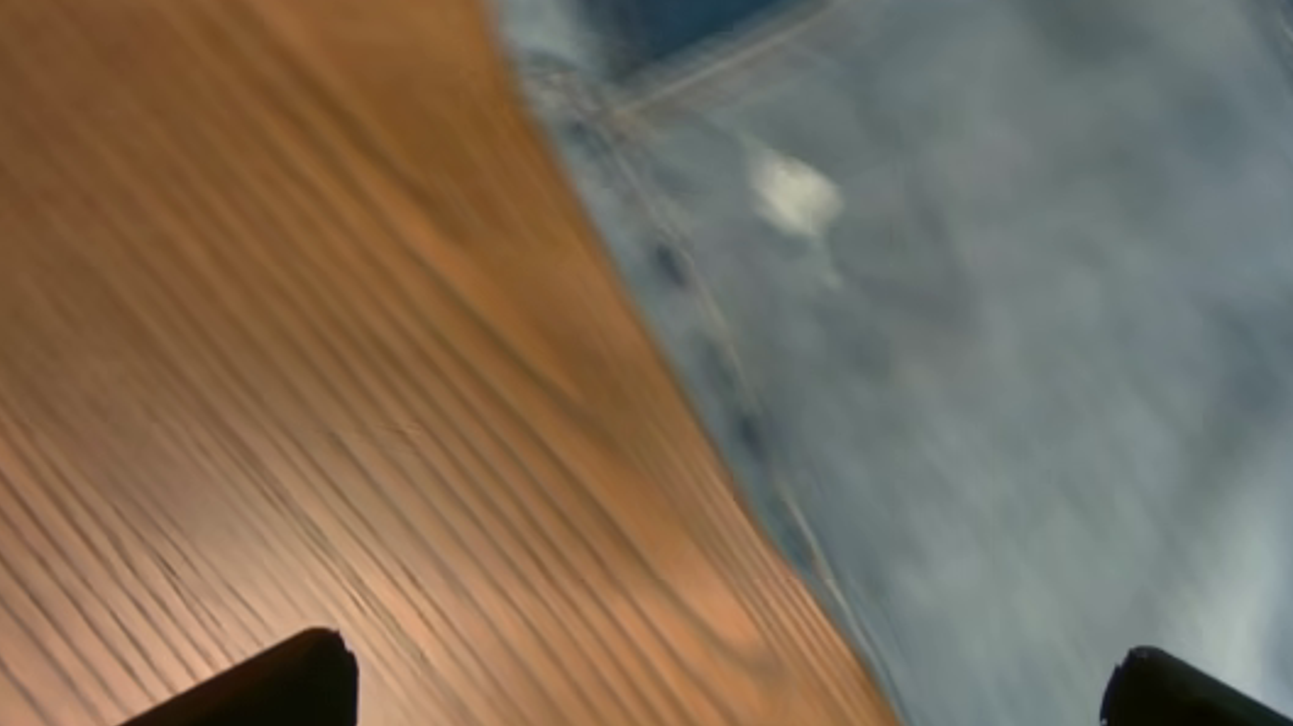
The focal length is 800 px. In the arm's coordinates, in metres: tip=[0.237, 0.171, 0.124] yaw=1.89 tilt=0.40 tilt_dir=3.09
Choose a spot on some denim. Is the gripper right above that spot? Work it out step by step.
Denim: pixel (1052, 213)
Going straight down, the gripper lands at: (661, 471)
Offset right in the picture ≈ 0.118 m
Offset up in the picture ≈ 0.077 m
Picture right, in the arm's axes = (cos(yaw), sin(yaw)) = (cos(1.89), sin(1.89)) = (-0.314, 0.949)
Picture up, in the arm's axes = (-sin(yaw), cos(yaw)) = (-0.949, -0.314)
Move = offset right * picture right + offset up * picture up = 0.118 * (-0.314, 0.949) + 0.077 * (-0.949, -0.314) = (-0.110, 0.088) m
Goal = tip + move = (0.237, 0.171) + (-0.110, 0.088) = (0.127, 0.259) m
Length of the move = sqrt((-0.110)^2 + 0.088^2) = 0.141 m
Lined up (within 0.02 m)? 0.141 >= 0.02, so no
